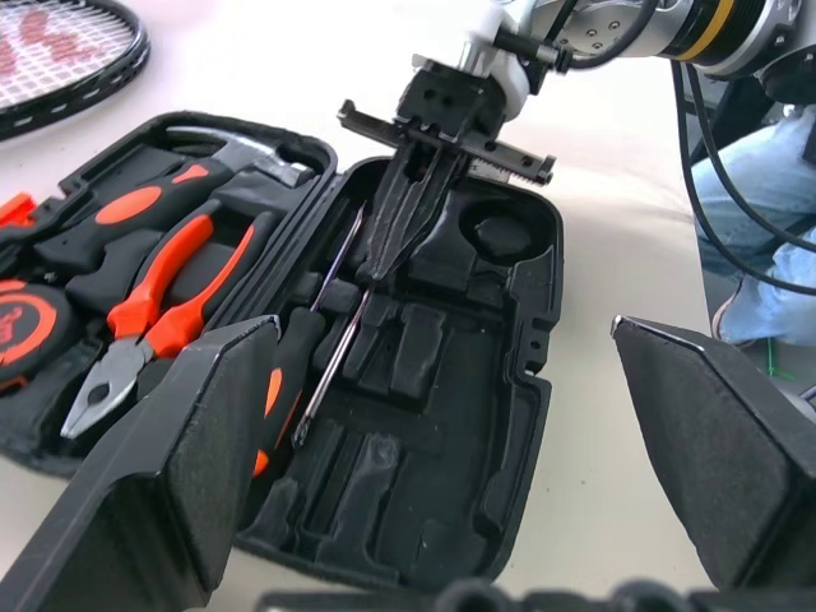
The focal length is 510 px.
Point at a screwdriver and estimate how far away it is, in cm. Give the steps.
Location: (307, 324)
Edges: (286, 331), (317, 343)
Apparent size = √((317 - 286)² + (343 - 331)²) = 33 px
Physical size ≈ 1.6 cm
Depth = focal length × physical size / apparent size = 510 × 1.6 / 33 = 24.7 cm
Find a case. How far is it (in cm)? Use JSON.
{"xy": [403, 491], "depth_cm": 21.3}
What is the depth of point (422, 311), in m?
0.255
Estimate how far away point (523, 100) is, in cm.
26.2
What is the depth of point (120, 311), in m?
0.238
